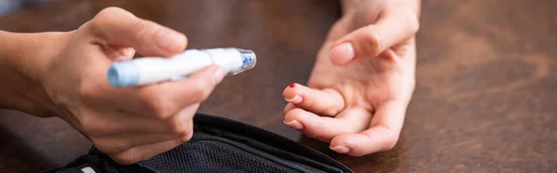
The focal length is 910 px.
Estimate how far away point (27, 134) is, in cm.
79.7
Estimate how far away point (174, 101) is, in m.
0.601
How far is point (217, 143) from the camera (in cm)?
72.8
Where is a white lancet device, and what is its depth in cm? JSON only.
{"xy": [178, 66], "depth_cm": 60.4}
